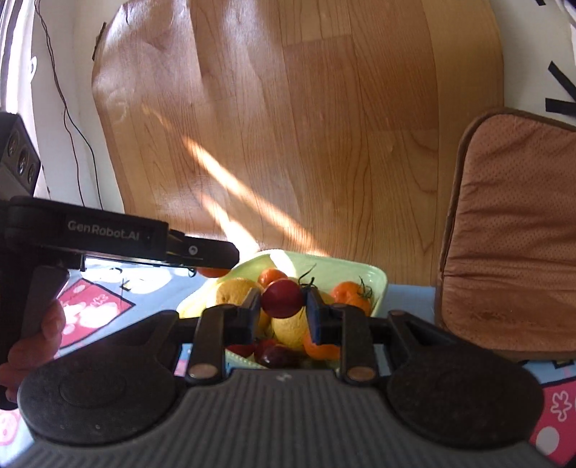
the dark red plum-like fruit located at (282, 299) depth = 13.5 centimeters
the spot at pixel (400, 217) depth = 34.1 centimeters
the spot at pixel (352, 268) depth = 29.7 centimeters
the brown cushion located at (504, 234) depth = 25.9 centimeters
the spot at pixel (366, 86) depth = 26.6 centimeters
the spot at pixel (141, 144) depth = 48.4 centimeters
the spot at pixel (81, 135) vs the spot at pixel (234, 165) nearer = the spot at pixel (234, 165)
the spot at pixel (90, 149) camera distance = 58.9 centimeters
